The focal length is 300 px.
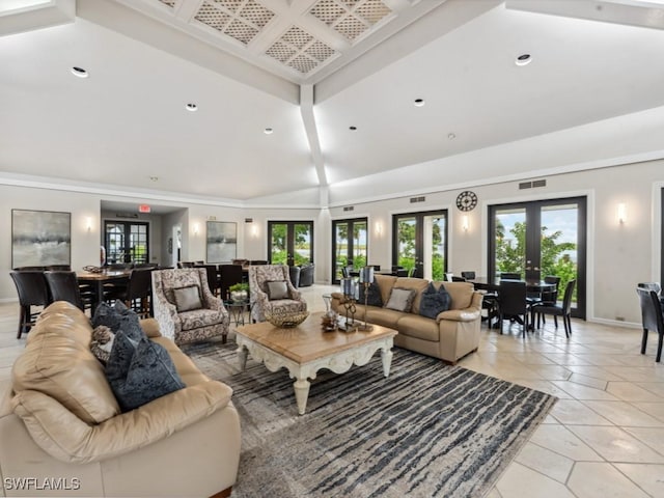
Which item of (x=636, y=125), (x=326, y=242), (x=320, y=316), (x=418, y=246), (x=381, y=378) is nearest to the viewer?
(x=381, y=378)

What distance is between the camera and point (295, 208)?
34.3ft

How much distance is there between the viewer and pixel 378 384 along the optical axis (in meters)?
2.88

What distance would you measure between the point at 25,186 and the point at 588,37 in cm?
1065

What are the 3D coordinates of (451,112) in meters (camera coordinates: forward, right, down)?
(5.06, 2.04, -2.32)

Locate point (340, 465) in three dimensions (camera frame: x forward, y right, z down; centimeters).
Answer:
(183, 5, 133)

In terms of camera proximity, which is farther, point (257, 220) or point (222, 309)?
point (257, 220)

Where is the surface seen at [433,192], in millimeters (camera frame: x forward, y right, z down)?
(7586, 2581, -1443)

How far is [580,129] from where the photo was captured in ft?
16.8

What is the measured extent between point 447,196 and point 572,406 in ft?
18.2

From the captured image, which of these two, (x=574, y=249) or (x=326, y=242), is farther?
(x=326, y=242)

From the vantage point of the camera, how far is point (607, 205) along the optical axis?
16.9ft

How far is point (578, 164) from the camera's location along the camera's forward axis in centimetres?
536

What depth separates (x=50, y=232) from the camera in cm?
715

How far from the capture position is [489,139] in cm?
573

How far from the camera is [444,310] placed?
3.60 meters

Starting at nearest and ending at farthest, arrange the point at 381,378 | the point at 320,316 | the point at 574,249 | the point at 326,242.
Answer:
1. the point at 381,378
2. the point at 320,316
3. the point at 574,249
4. the point at 326,242

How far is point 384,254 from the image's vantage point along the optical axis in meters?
8.81

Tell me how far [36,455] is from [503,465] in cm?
237

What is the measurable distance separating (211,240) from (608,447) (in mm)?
9909

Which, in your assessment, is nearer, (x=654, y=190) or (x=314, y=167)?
(x=654, y=190)

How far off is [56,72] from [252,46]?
8.89 ft

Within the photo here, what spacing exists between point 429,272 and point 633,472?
6272 mm
